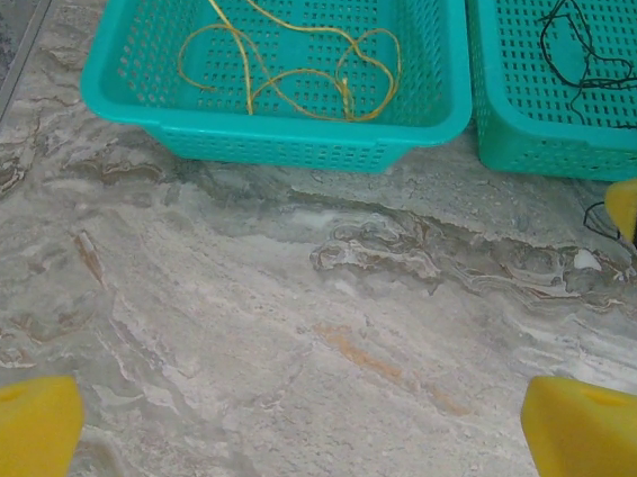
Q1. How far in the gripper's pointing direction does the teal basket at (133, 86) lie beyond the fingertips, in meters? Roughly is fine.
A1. The fingertips would draw level with the teal basket at (133, 86) after a forward move of 0.28 meters.

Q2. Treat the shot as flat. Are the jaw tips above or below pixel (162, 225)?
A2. The jaw tips appear below pixel (162, 225) in the shot.

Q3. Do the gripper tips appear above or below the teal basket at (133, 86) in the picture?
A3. In the picture, the gripper tips are below the teal basket at (133, 86).

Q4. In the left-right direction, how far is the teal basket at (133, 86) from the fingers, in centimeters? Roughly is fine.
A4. The lateral move that lines the hand up with the teal basket at (133, 86) is 13 centimeters left.

